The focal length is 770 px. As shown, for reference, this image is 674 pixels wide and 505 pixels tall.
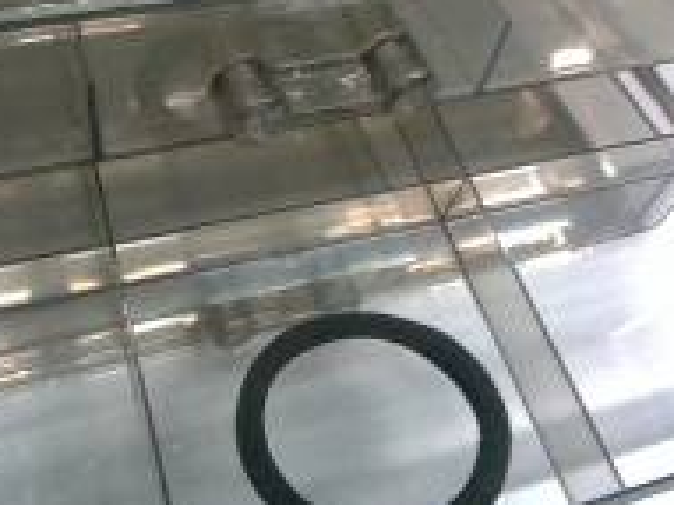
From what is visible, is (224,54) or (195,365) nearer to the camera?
(224,54)

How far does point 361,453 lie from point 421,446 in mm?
14

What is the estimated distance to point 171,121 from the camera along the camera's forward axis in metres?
0.12

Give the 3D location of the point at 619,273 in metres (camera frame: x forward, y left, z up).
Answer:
(0.222, -0.078, -0.005)

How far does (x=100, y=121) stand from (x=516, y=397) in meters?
0.13

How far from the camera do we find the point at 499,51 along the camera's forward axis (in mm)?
138

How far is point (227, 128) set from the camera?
0.383 ft

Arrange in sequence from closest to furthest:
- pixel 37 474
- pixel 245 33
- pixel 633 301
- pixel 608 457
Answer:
pixel 245 33
pixel 37 474
pixel 608 457
pixel 633 301

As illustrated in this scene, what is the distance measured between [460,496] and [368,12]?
0.11 metres

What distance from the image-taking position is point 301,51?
0.12 meters

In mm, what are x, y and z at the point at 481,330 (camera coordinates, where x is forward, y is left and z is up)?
(204, -37, -20)

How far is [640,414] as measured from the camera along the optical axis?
20.0cm

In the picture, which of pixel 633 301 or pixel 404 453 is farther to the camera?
pixel 633 301

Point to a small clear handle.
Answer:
(319, 86)

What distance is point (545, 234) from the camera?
21.6cm

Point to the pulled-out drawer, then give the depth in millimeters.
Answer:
(562, 351), 206 millimeters

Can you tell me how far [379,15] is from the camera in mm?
119

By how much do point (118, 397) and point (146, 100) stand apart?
8.8 centimetres

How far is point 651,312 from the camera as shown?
0.710 feet
